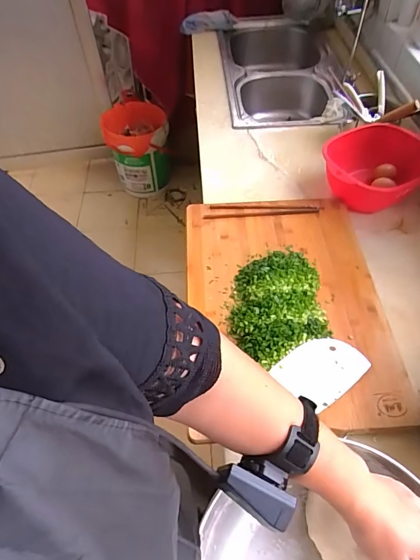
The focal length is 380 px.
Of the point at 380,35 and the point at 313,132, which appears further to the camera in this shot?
the point at 380,35

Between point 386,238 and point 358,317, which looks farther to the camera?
point 386,238

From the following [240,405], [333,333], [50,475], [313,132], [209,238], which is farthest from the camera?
[313,132]

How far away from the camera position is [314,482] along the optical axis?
0.334 meters

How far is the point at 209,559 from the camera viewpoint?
424 millimetres

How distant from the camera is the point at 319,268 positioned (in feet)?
2.330

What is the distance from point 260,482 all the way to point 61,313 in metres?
0.245

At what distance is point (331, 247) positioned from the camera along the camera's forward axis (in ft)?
2.422

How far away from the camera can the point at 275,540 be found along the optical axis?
0.461 metres

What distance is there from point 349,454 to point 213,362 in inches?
6.76

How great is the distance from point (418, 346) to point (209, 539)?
0.446 metres

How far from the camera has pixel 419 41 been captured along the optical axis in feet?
3.320

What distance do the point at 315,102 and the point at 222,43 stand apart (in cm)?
36.2

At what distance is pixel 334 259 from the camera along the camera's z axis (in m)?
0.719

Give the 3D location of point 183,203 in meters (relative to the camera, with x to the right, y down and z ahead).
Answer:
(-0.137, -0.409, 2.043)

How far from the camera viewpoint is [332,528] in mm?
444

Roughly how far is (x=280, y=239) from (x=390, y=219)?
271mm

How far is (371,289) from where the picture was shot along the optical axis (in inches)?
26.40

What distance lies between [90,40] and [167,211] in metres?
0.837

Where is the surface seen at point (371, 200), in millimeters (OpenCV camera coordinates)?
(337, -164, 779)

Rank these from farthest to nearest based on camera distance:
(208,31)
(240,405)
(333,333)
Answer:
(208,31)
(333,333)
(240,405)

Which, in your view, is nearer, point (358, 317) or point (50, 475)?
point (50, 475)

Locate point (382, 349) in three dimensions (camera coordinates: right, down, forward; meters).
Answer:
(0.280, 0.113, 0.599)
